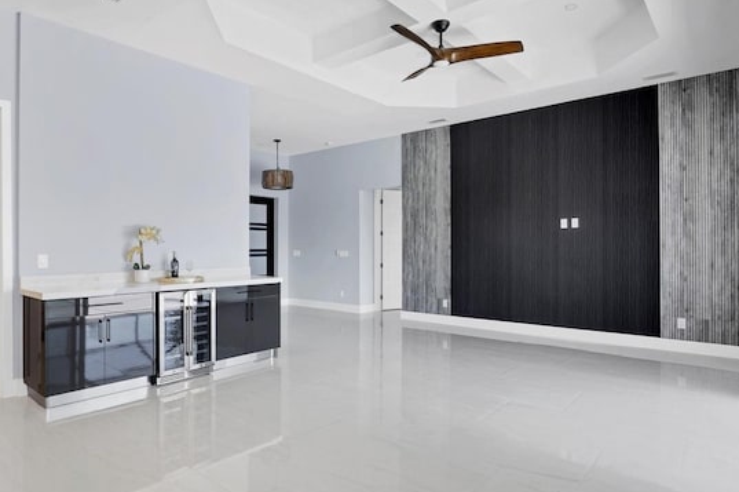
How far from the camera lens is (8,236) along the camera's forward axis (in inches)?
151

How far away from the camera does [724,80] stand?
5.52 metres

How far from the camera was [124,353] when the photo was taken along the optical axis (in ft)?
12.9

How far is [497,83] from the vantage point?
20.8ft

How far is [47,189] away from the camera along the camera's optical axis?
398 centimetres

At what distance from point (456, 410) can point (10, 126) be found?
161 inches

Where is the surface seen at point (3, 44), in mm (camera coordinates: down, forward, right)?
(-1570, 3841, -2864)

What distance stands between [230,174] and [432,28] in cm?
253

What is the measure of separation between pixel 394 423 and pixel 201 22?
11.5ft

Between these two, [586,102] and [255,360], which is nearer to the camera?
[255,360]

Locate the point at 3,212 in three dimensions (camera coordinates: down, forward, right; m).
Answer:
(-0.26, 3.80, -2.85)

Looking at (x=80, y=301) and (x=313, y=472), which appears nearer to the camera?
(x=313, y=472)

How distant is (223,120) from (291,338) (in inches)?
113

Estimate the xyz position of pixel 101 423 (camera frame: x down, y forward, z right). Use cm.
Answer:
(122, 335, -184)

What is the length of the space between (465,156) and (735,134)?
325 cm

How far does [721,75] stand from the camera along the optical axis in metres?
5.53

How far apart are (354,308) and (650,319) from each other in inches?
188

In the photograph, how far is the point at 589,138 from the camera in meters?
6.46

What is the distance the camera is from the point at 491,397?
13.3 ft

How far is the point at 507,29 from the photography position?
515 cm

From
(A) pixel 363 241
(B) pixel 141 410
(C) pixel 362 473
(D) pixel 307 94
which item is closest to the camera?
(C) pixel 362 473

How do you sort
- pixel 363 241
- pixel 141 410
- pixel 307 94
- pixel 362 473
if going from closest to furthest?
pixel 362 473
pixel 141 410
pixel 307 94
pixel 363 241

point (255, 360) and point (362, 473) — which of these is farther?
point (255, 360)
